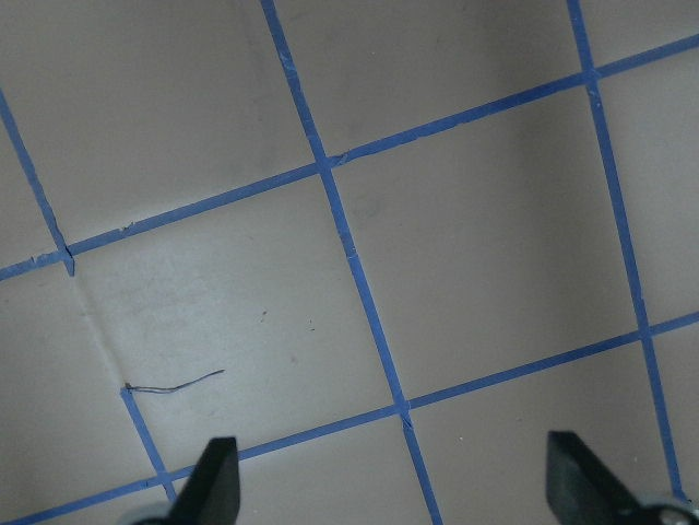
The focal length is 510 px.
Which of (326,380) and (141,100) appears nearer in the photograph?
(141,100)

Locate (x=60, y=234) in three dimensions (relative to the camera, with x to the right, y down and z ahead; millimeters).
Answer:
(-260, -25, 453)

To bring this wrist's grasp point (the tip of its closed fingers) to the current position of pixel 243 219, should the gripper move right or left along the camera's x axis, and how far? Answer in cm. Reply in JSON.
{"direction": "left", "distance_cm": 10.9}

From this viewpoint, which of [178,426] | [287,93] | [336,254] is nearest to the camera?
[287,93]

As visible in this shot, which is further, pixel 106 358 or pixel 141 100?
pixel 106 358

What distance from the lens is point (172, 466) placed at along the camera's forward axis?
0.501 metres

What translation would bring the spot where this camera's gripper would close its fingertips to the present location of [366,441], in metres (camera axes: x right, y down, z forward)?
(0.003, 0.117, 0.337)

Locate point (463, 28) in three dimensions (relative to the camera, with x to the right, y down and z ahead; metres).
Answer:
(0.093, -0.193, 0.421)

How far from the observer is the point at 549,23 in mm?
420

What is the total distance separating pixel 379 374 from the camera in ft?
1.584

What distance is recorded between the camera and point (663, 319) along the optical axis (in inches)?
18.64

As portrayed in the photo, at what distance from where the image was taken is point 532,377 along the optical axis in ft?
1.590

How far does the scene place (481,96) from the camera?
0.432 meters

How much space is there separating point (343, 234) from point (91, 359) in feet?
0.872

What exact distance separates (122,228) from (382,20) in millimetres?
287

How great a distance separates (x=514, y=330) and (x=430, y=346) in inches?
3.13

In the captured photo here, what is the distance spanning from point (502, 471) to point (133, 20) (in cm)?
53.2

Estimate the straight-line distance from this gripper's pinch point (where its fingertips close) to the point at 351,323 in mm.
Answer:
313

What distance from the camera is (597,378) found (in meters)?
0.485

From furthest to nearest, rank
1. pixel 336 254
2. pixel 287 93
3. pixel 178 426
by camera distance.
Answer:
1. pixel 178 426
2. pixel 336 254
3. pixel 287 93

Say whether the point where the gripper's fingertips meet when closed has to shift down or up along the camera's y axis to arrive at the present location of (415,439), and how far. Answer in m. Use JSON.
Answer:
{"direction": "down", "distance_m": 0.115}

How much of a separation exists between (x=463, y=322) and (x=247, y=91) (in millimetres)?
281

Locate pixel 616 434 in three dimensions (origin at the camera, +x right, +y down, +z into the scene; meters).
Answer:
(0.260, 0.169, 0.497)

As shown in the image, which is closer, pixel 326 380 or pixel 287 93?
pixel 287 93

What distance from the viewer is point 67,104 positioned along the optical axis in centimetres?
43.1

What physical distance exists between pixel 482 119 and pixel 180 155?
0.859 feet

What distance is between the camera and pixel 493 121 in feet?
1.431
